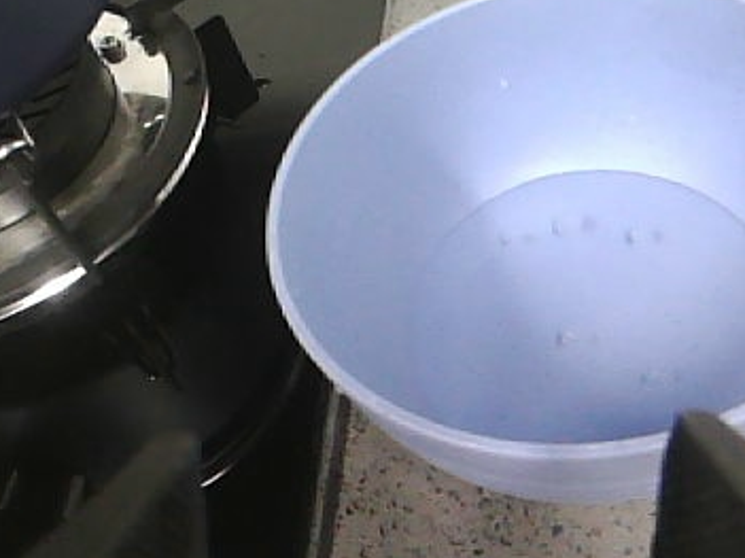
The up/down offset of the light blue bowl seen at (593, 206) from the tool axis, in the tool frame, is 3.9 cm down.
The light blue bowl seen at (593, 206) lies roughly 21.0 cm from the fingertips.
